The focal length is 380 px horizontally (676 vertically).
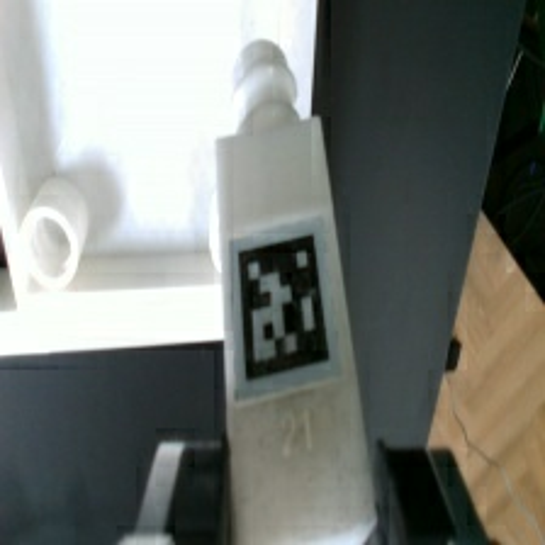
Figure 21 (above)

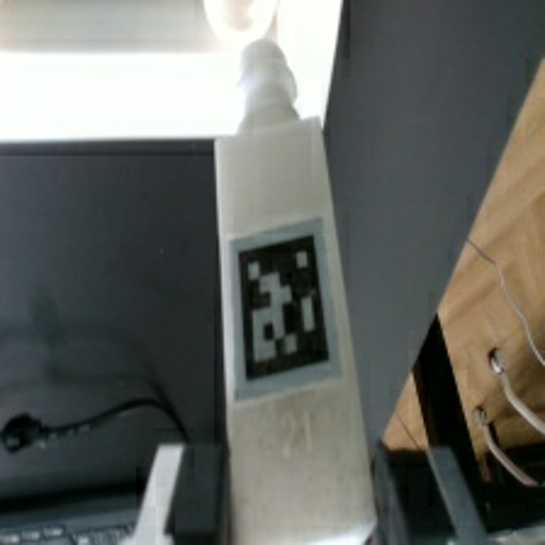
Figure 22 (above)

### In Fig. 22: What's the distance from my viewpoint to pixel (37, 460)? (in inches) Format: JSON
{"value_in": 15.2}

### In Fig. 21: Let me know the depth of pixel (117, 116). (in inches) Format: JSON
{"value_in": 9.8}

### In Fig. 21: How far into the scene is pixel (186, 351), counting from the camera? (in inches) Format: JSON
{"value_in": 12.4}

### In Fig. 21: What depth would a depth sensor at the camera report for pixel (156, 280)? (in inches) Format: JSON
{"value_in": 10.3}

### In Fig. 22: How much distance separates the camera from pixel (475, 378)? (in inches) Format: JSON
{"value_in": 79.0}

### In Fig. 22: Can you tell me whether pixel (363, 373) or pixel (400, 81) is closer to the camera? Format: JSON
{"value": "pixel (400, 81)"}

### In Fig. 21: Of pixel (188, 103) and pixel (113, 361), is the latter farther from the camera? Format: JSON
{"value": true}

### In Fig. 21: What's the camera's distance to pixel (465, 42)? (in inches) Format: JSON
{"value_in": 10.6}

